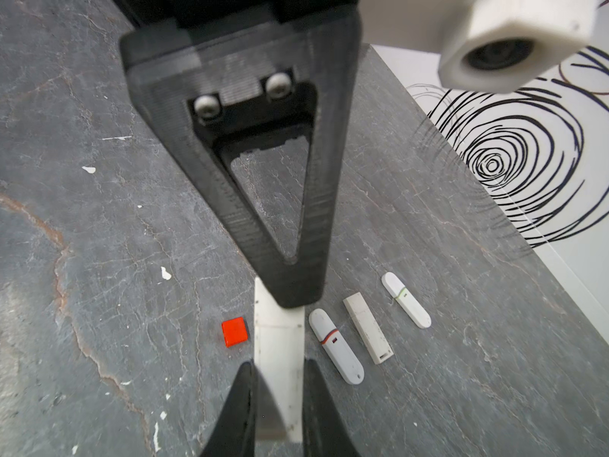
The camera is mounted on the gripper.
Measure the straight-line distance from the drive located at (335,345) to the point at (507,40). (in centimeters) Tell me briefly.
Roughly 19.6 centimeters in a straight line.

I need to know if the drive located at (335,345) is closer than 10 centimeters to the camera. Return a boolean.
false

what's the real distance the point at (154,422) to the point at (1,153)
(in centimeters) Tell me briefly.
Straight line: 23.4 centimeters.

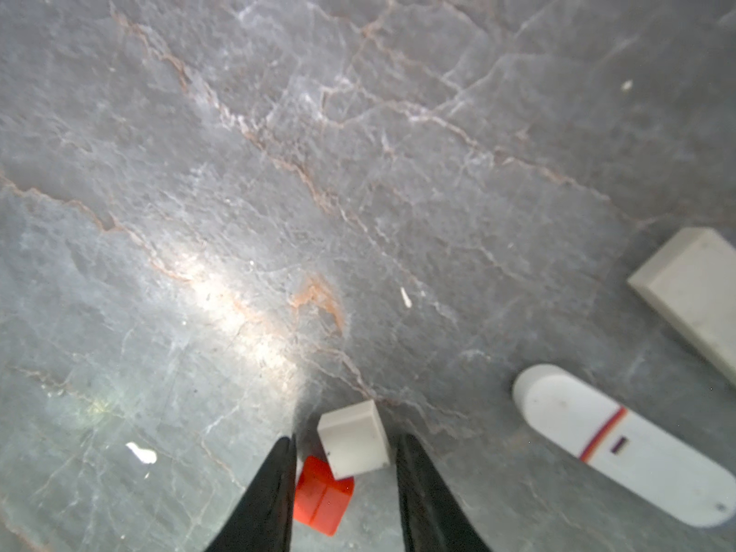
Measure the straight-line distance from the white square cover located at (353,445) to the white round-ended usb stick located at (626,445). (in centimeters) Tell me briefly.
Roughly 7.2 centimeters in a straight line.

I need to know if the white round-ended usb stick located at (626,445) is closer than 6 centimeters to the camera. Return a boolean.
false

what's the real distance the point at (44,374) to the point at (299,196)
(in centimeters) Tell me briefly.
Straight line: 10.9 centimeters.

